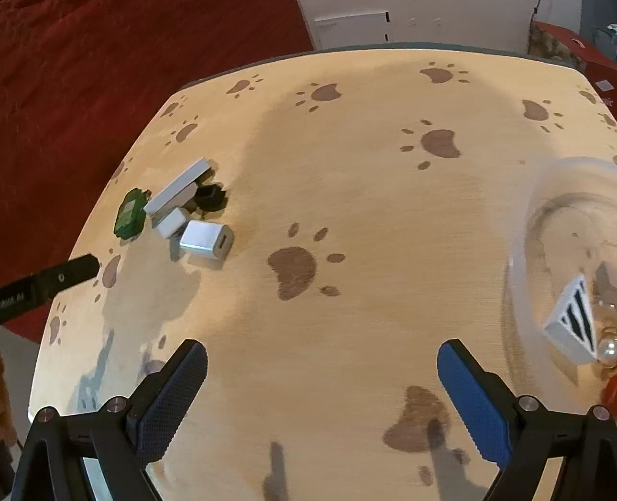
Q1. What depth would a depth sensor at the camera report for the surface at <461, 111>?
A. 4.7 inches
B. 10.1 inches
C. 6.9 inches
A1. B.

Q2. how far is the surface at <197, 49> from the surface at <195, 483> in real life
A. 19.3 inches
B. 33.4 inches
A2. B.

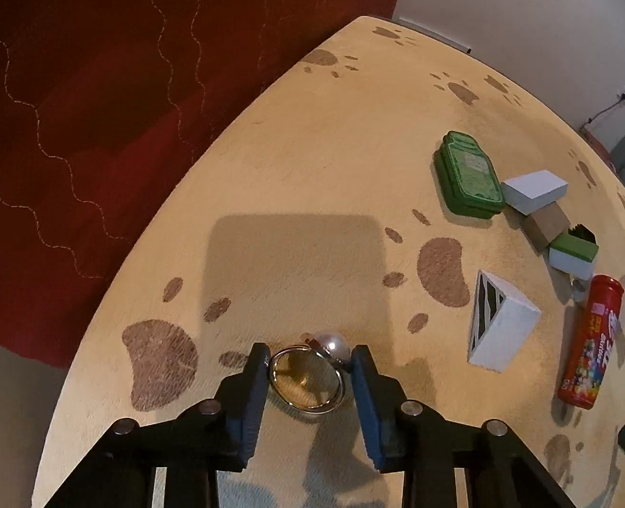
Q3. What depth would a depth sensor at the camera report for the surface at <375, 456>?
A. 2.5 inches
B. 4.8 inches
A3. A.

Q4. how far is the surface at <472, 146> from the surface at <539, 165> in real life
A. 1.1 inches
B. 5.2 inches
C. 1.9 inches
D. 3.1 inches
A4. B.

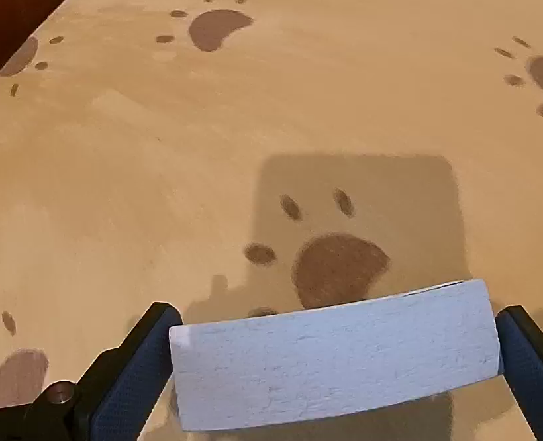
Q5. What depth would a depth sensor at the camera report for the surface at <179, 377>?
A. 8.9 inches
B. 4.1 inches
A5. B.

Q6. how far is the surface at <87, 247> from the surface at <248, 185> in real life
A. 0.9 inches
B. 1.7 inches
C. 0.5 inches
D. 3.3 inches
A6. D.

